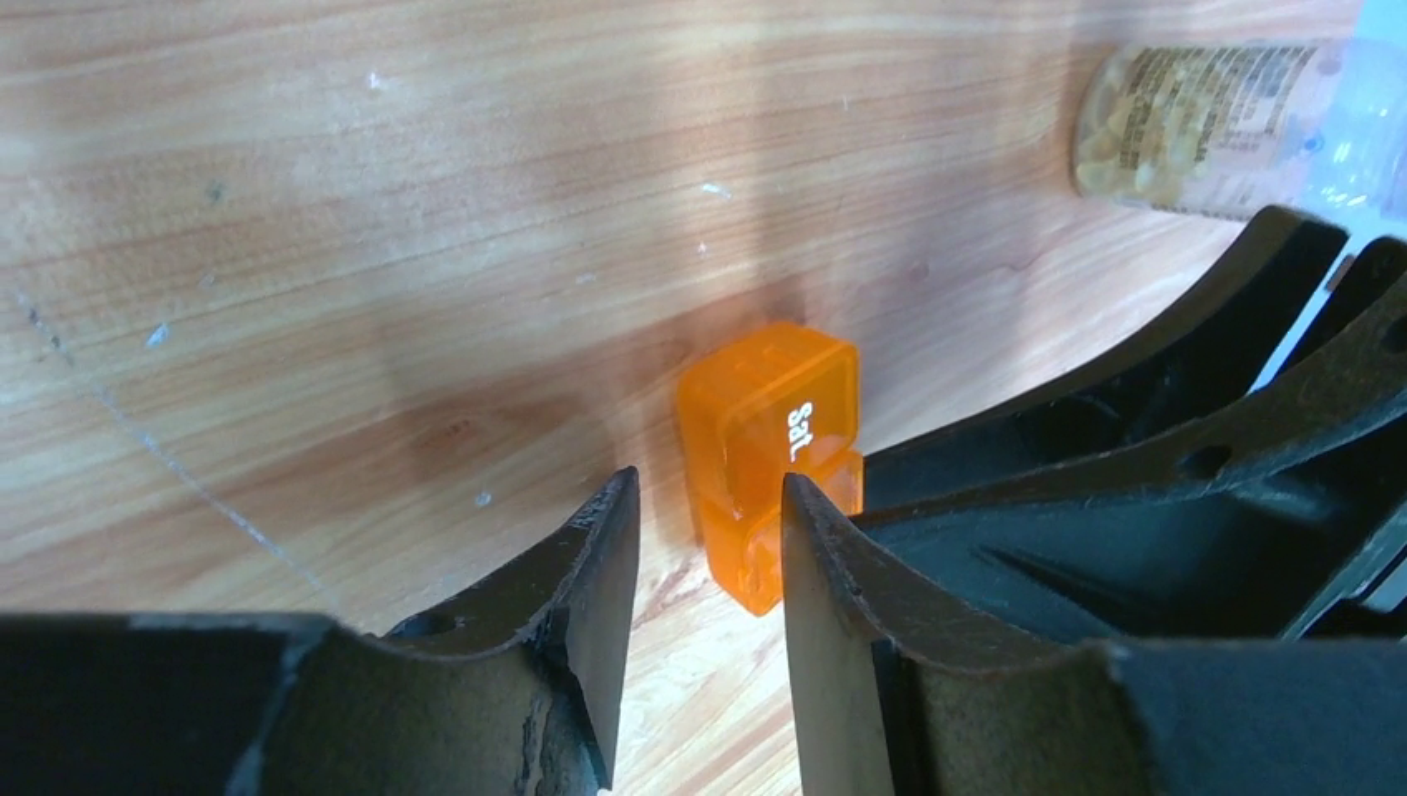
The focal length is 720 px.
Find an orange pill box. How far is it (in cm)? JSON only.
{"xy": [769, 393], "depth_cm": 14.3}
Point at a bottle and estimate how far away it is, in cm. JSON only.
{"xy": [1228, 128], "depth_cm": 20.4}
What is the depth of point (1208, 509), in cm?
12.8
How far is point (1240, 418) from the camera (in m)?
0.122
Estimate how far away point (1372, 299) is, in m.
0.137
